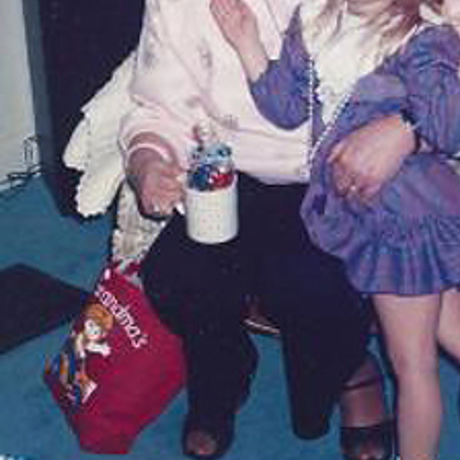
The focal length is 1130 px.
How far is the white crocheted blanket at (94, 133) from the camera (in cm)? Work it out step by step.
Endpoints: (117, 67), (103, 214)
Real size ≈ 31.0 cm
Size in pixels = √((117 - 103)² + (214 - 67)²) = 148 px
Distance = focal length × real size / size in pixels = 1130 × 31.0 / 148 = 236.7 cm
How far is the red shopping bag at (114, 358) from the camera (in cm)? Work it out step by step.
Endpoints: (134, 264), (92, 453)
Real size ≈ 38.9 cm
Size in pixels = √((134 - 92)² + (453 - 264)²) = 194 px
Distance = focal length × real size / size in pixels = 1130 × 38.9 / 194 = 226.6 cm
